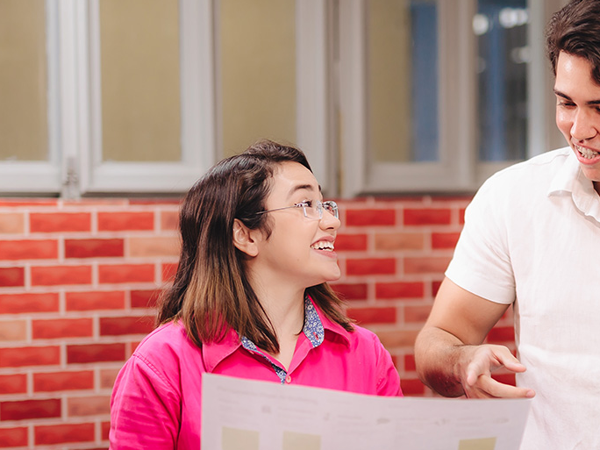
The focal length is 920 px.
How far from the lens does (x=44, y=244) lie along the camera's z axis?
2.72m

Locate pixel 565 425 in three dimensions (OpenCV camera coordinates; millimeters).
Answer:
(455, 345, 1557)

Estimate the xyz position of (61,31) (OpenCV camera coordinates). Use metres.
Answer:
(-0.71, -0.58, 2.76)

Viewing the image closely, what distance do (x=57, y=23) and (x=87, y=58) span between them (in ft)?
0.44

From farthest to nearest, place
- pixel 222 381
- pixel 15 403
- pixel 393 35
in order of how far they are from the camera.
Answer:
1. pixel 393 35
2. pixel 15 403
3. pixel 222 381

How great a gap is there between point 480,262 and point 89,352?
4.89 ft

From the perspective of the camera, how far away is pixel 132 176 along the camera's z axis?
9.37ft

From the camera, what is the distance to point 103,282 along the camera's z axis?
278 centimetres

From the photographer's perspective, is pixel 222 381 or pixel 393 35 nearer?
pixel 222 381

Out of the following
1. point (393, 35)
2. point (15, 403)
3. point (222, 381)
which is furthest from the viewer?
point (393, 35)

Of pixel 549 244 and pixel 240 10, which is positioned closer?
pixel 549 244

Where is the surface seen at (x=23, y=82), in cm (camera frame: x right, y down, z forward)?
(-83, -43, 277)

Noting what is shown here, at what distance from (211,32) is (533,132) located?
4.14 ft

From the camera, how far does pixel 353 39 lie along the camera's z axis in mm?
3103

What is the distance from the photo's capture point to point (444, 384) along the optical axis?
5.11 ft

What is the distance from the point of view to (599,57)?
4.91 feet

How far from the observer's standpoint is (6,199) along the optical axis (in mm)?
2702

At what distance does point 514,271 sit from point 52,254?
156cm

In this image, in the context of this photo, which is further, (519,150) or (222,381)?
(519,150)

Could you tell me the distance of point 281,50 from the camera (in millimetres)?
3060

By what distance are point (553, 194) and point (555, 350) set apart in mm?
279

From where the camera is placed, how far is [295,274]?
1547mm

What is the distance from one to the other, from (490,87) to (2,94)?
1.70 m
